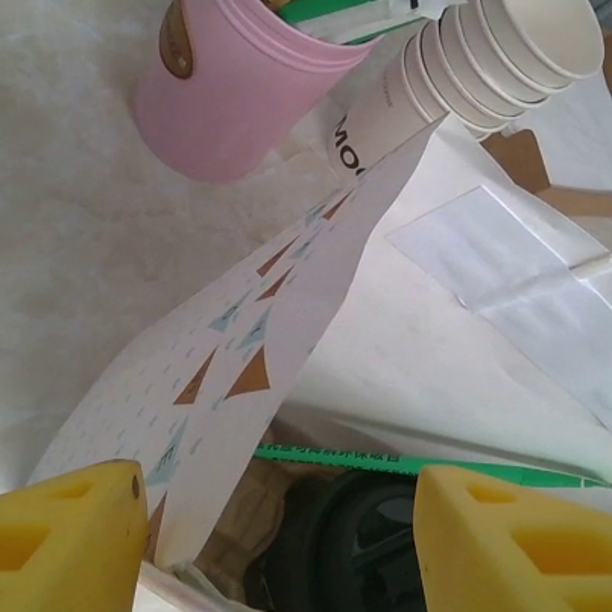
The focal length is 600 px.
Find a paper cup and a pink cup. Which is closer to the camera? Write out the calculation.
Paper cup: at (386, 116), depth: about 41.2 cm
Pink cup: at (234, 78), depth: about 32.3 cm
Compare the depths: 32.3 < 41.2
Closer: pink cup
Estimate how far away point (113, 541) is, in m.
0.08
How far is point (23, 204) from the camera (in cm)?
35.5
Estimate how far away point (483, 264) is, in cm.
17.5
